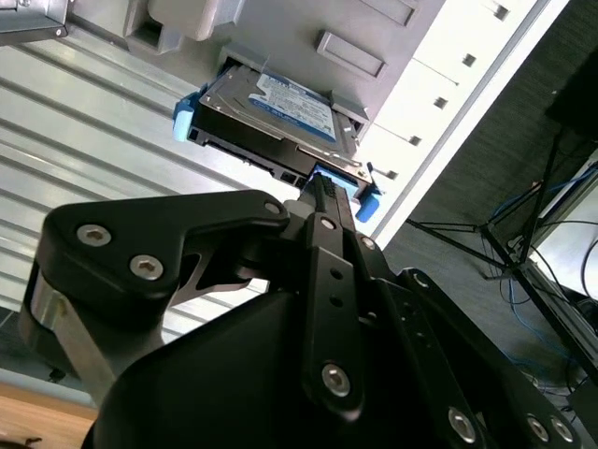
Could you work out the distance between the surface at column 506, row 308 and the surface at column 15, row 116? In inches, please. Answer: 66 in
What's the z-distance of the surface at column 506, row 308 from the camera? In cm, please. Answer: 151 cm
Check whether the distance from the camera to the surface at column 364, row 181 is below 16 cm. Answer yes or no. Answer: no
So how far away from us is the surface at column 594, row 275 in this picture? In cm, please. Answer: 127 cm
